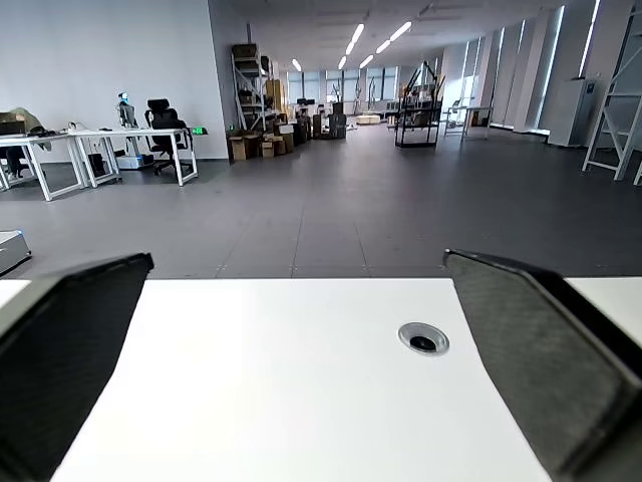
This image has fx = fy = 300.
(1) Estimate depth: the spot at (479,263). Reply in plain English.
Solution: Looking through the camera, the spot at (479,263) is about 0.079 m away.
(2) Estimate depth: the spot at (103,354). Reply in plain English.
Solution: Looking through the camera, the spot at (103,354) is about 0.076 m away.
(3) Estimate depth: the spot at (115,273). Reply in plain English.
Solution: Looking through the camera, the spot at (115,273) is about 0.081 m away.
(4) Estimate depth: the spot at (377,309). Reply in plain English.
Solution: Looking through the camera, the spot at (377,309) is about 0.463 m away.
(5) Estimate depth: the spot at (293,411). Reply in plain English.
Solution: Looking through the camera, the spot at (293,411) is about 0.311 m away.
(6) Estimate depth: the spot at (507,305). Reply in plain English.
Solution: Looking through the camera, the spot at (507,305) is about 0.068 m away.
